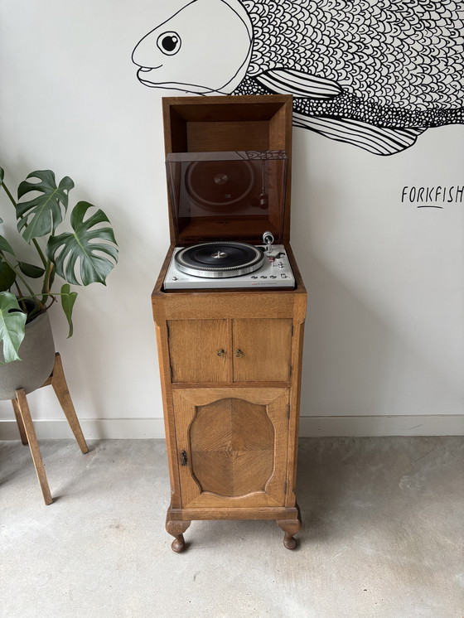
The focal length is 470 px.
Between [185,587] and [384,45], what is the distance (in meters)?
1.74

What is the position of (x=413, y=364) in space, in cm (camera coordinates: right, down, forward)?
(72, 22, 185)

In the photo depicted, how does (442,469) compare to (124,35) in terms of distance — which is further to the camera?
(442,469)

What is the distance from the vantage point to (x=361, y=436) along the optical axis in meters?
1.97

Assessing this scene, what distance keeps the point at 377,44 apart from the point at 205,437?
130cm

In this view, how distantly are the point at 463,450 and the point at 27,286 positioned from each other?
1.79 m

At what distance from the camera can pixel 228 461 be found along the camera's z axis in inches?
55.4

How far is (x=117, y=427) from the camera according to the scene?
77.7 inches

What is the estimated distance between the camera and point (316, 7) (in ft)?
4.60

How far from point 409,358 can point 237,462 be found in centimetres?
85

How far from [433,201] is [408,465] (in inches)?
39.3

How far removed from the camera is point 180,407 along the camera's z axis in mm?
1329

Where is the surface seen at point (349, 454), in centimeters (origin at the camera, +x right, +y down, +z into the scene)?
(47, 58, 188)

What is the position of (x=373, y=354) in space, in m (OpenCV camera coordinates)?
(0.55, 0.18, 1.83)

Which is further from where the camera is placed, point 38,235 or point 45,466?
point 45,466

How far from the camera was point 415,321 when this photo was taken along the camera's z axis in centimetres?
178

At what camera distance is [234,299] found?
3.89 ft

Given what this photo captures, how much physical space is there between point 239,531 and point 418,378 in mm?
914

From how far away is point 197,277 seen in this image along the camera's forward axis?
1230mm

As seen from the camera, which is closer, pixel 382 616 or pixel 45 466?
pixel 382 616

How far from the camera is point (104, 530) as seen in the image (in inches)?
61.7

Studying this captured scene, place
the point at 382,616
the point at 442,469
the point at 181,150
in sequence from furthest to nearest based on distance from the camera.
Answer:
the point at 442,469, the point at 181,150, the point at 382,616

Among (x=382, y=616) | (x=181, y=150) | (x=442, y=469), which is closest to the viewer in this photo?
(x=382, y=616)
